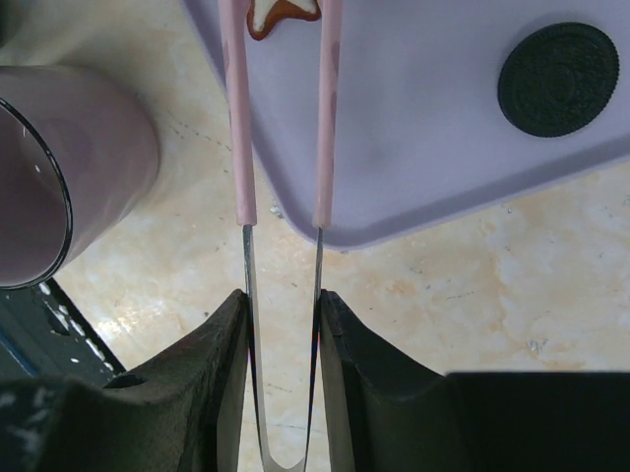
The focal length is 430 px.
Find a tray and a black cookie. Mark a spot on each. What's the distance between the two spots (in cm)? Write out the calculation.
Tray: at (435, 157), depth ≈ 21.2 cm
Black cookie: at (560, 71), depth ≈ 17.8 cm
Gap in the image plane ≈ 5.2 cm
Depth gap = 21.2 − 17.8 = 3.4 cm
Straight-line distance = √(gap in the image plane² + depth gap²) = √(5.2² + 3.4²) = 6.2 cm
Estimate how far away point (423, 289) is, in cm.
24.7
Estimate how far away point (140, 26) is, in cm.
20.8
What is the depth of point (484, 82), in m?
0.194
